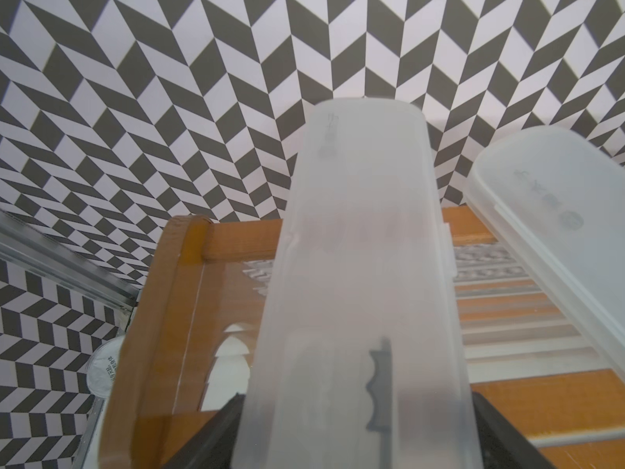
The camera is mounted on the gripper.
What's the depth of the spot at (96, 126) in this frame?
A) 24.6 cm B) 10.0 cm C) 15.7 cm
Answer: A
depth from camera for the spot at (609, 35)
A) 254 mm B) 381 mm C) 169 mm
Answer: C
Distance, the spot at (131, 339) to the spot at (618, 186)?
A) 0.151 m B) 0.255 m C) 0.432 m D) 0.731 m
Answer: B
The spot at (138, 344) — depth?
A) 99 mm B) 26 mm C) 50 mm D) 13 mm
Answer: A
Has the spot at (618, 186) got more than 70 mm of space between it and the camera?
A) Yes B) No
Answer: A
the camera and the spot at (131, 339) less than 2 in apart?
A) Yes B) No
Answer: B
